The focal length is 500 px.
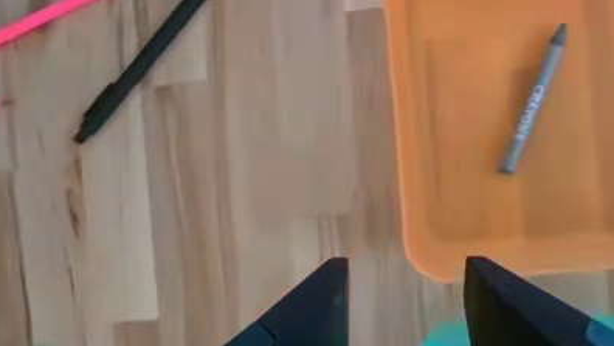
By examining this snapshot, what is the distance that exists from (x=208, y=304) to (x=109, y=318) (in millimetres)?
66

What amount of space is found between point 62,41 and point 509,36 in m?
0.278

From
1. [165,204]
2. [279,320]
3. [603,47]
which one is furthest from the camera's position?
[165,204]

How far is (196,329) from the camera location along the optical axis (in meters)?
0.316

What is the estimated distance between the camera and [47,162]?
13.46 inches

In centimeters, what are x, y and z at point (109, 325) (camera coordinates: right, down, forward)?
(-12.3, 9.6, 32.9)

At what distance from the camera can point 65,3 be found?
34.1 centimetres

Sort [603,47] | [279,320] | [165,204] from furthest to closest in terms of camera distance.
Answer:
1. [165,204]
2. [603,47]
3. [279,320]

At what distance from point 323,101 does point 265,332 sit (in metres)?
0.241

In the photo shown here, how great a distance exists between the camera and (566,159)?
0.881 feet

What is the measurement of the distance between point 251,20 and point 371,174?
119 millimetres

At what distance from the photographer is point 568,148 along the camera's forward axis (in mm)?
269

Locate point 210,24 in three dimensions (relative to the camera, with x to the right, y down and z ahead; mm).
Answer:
(-58, -91, 321)

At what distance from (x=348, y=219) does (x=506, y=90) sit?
4.64 inches

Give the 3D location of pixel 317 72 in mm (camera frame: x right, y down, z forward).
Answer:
(7, -60, 304)

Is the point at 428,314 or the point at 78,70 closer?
the point at 428,314

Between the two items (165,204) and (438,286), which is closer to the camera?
(438,286)

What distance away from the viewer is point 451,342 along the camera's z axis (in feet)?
0.920

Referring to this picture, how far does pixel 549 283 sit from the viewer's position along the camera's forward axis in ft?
0.884

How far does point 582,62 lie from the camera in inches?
10.56

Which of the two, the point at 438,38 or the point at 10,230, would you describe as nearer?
the point at 438,38

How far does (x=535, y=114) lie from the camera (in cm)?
26.6

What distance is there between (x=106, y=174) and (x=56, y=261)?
6.5 cm
